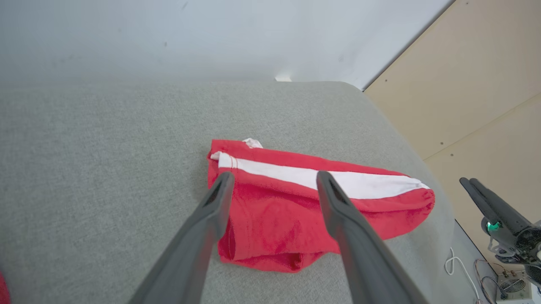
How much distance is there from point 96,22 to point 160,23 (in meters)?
0.105

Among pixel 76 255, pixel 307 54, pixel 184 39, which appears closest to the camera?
pixel 76 255

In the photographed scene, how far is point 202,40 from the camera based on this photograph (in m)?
0.471

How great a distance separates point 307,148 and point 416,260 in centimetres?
23.7

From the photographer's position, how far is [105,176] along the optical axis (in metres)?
0.190

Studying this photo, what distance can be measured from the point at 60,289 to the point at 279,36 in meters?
0.627

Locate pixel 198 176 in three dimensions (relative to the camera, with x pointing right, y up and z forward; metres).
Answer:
(-0.079, -0.032, 0.229)

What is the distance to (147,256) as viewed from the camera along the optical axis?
164 millimetres

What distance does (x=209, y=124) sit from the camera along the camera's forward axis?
0.293 meters

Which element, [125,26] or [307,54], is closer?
[125,26]

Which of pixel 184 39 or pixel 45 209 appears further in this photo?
pixel 184 39

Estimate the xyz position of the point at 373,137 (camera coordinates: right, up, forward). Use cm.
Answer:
(25.0, 2.4, 49.9)

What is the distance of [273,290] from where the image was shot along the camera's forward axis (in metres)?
0.189

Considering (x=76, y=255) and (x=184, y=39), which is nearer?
(x=76, y=255)

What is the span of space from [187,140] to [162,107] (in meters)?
0.065

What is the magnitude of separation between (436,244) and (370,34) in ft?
2.472

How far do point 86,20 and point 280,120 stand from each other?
0.365 meters

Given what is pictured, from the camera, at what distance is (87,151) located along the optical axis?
7.86 inches

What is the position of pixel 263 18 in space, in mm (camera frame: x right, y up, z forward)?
(-16, 317, 505)

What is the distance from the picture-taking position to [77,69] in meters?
0.380

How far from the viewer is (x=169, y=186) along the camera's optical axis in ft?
0.684

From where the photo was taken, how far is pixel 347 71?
954mm

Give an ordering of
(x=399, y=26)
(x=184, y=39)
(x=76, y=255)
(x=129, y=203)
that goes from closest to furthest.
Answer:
(x=76, y=255) < (x=129, y=203) < (x=184, y=39) < (x=399, y=26)
